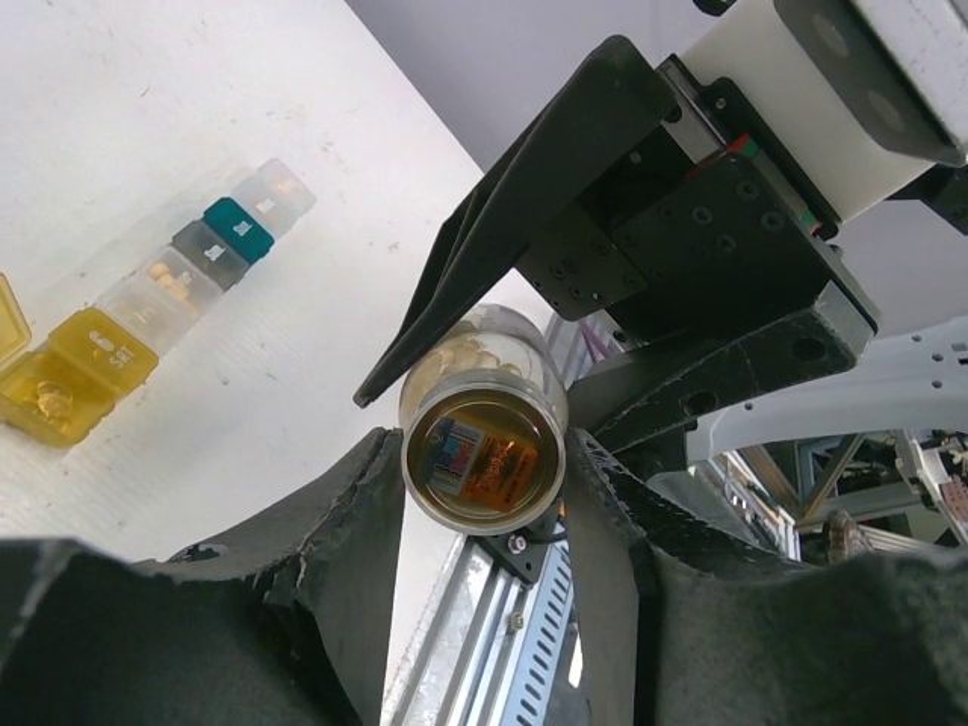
Q: Along the approach direction, how far must the gripper still advance to reach the yellow lid seen at (15, 331)?
A: Close to 3.4 in.
Q: How should I move, left or right, to get my gripper in line with the yellow lid seen at (15, 331)?
A: Looks like left.
Q: How far off are the gripper fingertips from the bottle seen at (481, 400)?
A: Looks like 0.5 in.
